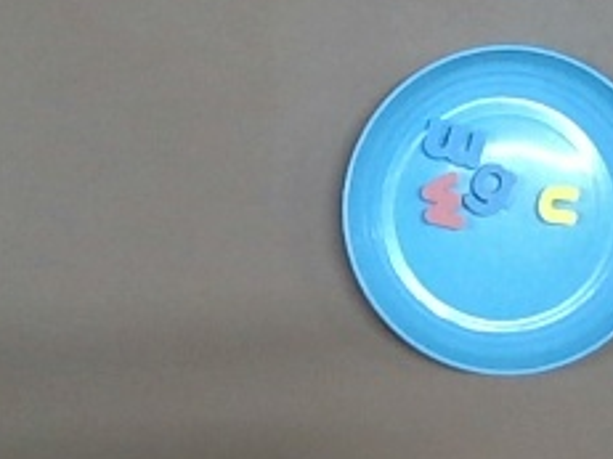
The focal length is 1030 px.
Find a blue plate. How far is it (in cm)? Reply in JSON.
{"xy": [524, 317], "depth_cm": 63.3}
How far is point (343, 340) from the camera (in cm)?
63.9
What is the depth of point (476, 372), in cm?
61.8
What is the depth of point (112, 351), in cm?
63.8
